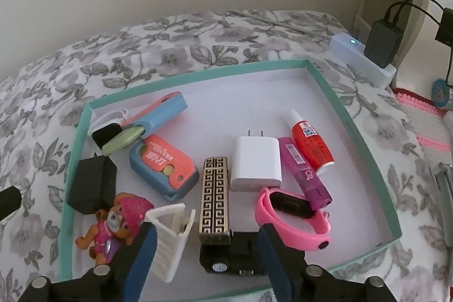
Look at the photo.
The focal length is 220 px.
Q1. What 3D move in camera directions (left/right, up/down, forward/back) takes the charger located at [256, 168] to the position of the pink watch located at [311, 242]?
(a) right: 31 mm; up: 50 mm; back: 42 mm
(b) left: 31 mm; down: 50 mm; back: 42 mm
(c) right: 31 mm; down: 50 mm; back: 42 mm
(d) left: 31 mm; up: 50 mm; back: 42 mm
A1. (c) right: 31 mm; down: 50 mm; back: 42 mm

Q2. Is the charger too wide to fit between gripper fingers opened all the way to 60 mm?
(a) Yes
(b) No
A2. (b) No

